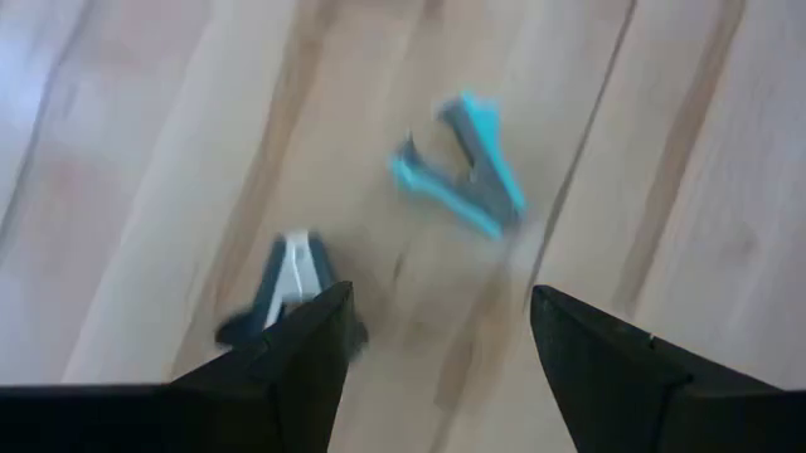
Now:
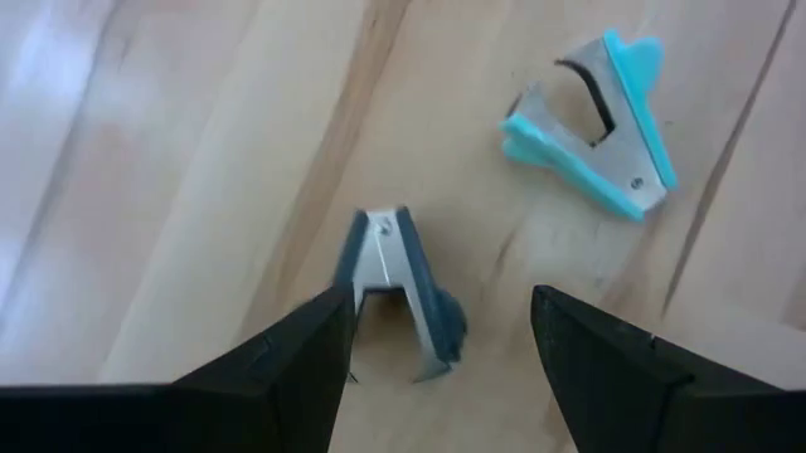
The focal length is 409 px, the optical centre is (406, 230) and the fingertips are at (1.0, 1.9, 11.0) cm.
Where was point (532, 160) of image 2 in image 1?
[416, 192]
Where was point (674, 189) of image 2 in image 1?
[524, 213]
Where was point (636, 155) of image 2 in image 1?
[494, 188]
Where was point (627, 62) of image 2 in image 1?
[479, 118]
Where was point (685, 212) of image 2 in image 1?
[538, 229]
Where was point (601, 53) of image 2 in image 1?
[462, 111]
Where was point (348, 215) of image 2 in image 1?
[270, 240]
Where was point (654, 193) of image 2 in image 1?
[509, 216]
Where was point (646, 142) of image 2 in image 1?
[499, 179]
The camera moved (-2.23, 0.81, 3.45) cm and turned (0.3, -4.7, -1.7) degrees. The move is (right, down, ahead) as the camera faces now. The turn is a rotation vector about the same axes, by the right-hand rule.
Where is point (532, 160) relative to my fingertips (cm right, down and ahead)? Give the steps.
Match in image 1: (416, 192)
Lens distortion: small
Corrected for the turn = (416, 192) rotated by (-0.3, 4.7, 1.7) degrees = (451, 195)
Disparity in x = 451 - 532 = -81 px
Pixels from centre = 451 - 406 = 45 px
Depth = (focal length * move right - pixels from centre * move ahead) / disparity = (409 * (-2.23) - 45 * 3.45) / (-81) = (-912.07 - 155.25) / (-81) = -1067.32 / (-81) = 13.2 cm
Right of the camera = (x - centre x) * depth / focal length = (532 - 406) * 13.2 / 409 = 4.1 cm
Down from the camera = (y - centre y) * depth / focal length = (160 - 230) * 13.2 / 409 = -2.3 cm
From the fingertips = (right, down, depth) - fingertips = (4.1, -2.3, 13.2) - (1.0, 1.9, 11.0) = (3.1, -4.2, 2.2) cm
If I closed now, would that point be between the fingertips? no
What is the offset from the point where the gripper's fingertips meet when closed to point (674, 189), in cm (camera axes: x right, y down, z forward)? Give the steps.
Match in image 1: (524, 213)
Lens distortion: small
Corrected for the turn = (524, 213) rotated by (-0.3, 4.7, 1.7) degrees = (562, 219)
Disparity in x = 562 - 674 = -112 px
Pixels from centre = 562 - 406 = 156 px
Depth = (focal length * move right - pixels from centre * move ahead) / disparity = (409 * (-2.23) - 156 * 3.45) / (-112) = (-912.07 - 538.2) / (-112) = -1450.27 / (-112) = 12.9 cm
Right of the camera = (x - centre x) * depth / focal length = (674 - 406) * 12.9 / 409 = 8.5 cm
Down from the camera = (y - centre y) * depth / focal length = (189 - 230) * 12.9 / 409 = -1.3 cm
From the fingertips = (right, down, depth) - fingertips = (8.5, -1.3, 12.9) - (1.0, 1.9, 11.0) = (7.5, -3.2, 1.9) cm
If I closed now, would that point be between the fingertips? no
